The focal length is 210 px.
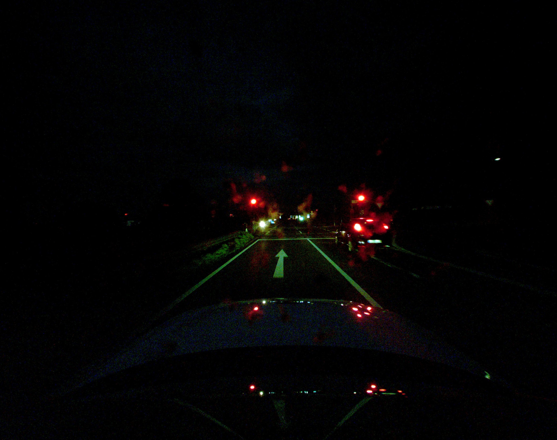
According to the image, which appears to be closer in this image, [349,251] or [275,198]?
[349,251]

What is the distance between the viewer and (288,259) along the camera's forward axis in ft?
25.0

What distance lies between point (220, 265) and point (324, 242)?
748cm

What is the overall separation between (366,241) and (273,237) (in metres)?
9.74

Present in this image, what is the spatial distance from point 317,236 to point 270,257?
9.11m

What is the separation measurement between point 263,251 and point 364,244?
4.33 metres

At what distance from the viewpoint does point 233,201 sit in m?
46.6

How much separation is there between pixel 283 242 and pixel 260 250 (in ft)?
11.5

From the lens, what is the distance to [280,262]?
7157 millimetres

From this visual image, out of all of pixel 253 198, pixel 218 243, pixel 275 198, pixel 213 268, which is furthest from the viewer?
pixel 275 198

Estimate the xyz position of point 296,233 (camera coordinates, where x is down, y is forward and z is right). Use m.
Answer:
(1.43, 19.86, 1.31)

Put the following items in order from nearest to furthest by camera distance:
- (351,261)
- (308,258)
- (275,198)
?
(351,261)
(308,258)
(275,198)

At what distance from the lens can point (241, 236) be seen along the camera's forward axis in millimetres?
12524

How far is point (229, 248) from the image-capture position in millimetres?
9118

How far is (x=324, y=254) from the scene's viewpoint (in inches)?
333

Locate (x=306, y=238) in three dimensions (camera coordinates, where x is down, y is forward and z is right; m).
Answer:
(1.42, 15.46, 1.75)

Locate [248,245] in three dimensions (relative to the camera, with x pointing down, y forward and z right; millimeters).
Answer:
(1494, 11868, -1946)

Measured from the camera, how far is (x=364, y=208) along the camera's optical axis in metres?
20.4

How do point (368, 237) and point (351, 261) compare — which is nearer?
point (351, 261)

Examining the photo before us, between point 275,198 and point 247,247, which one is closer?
point 247,247

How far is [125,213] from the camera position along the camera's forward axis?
21935 mm

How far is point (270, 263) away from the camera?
699 cm

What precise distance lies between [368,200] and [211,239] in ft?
81.2
